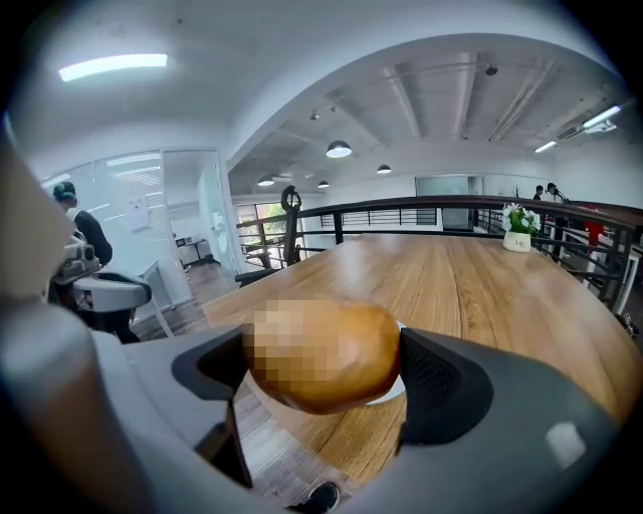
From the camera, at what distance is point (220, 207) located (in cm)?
236.4

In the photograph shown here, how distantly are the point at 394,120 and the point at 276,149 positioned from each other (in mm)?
3866

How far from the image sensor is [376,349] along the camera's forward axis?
8.5cm

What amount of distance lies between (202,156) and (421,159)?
21.202 ft

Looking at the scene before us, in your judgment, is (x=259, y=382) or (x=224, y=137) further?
(x=224, y=137)

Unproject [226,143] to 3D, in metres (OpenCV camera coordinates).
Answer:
(-1.746, -2.007, 2.111)

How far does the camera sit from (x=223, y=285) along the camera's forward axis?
8.071 ft

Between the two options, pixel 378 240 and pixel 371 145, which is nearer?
pixel 378 240

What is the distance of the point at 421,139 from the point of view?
13.176ft

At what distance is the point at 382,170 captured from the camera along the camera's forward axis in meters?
4.679

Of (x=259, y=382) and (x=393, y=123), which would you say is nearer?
(x=259, y=382)

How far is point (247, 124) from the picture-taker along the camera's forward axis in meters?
1.661

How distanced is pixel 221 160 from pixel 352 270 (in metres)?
3.034

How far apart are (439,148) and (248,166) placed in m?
6.880

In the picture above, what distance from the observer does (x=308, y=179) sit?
6152 mm

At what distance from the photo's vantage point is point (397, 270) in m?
0.418

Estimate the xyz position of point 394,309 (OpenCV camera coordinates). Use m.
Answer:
(0.136, 0.107, 0.262)

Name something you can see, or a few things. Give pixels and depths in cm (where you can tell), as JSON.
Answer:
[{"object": "plate", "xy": [391, 395]}, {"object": "bun", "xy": [322, 354], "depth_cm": 8.0}, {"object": "small potted plant", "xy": [519, 240]}]
